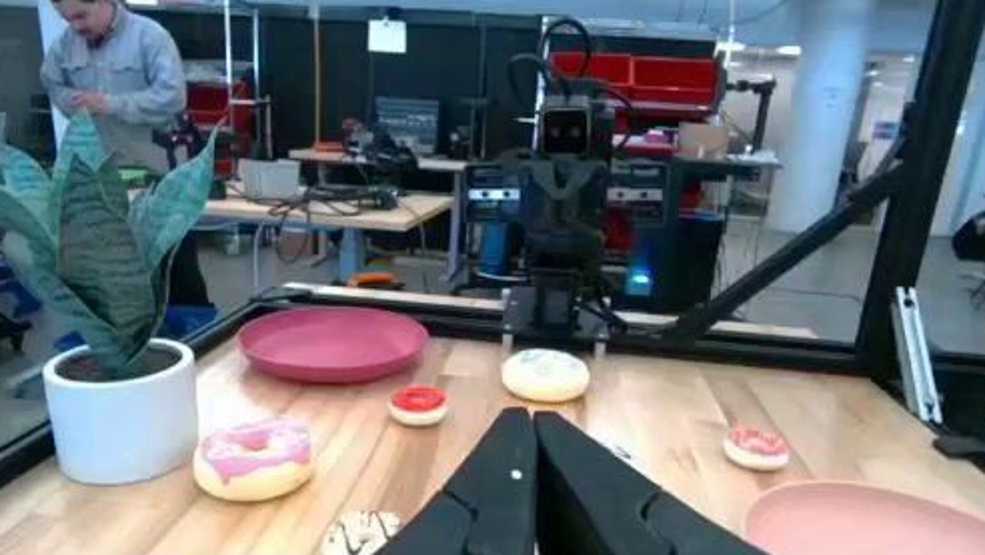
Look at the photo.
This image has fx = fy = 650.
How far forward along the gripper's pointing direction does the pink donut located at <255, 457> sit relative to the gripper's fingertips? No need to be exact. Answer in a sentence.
Depth-wise, along the approach, the pink donut located at <255, 457> lies in front of the fingers by 284 mm.
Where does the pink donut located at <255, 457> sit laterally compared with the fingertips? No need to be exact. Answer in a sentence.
The horizontal offset in the image from the tool tip to the pink donut located at <255, 457> is 159 mm left.
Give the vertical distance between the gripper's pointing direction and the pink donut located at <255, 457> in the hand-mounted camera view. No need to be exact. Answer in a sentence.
The TCP, moving up or down in the tool frame to center on the pink donut located at <255, 457>, needs to go 172 mm down.
